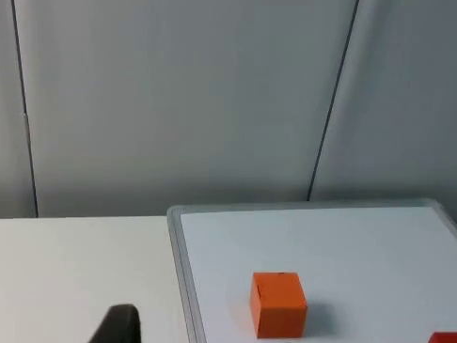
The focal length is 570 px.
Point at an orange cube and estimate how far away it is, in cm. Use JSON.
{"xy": [277, 300], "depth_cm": 59.6}
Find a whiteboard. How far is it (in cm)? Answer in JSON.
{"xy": [380, 269], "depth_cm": 71.9}
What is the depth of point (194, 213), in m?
0.79
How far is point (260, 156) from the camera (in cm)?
80.3
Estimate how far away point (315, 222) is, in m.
0.79
